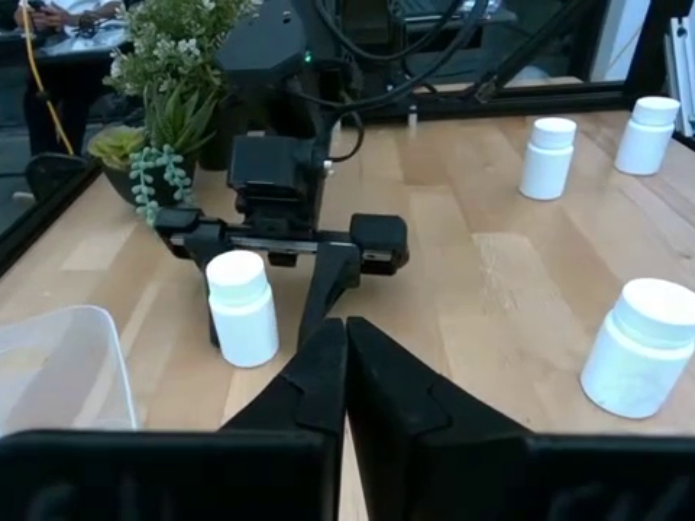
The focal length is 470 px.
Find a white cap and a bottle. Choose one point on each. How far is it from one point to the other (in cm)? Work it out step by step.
White cap: pixel (552, 129), depth ≈ 42.9 cm
Bottle: pixel (656, 319), depth ≈ 22.6 cm
Offset across the image ≈ 16.3 cm
Depth offset = 42.9 - 22.6 = 20.3 cm
Total distance = √(offset across the image² + depth offset²) = √(16.3² + 20.3²) = 26.0 cm
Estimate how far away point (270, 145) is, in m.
0.305
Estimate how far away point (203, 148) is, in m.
0.570
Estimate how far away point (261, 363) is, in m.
0.316
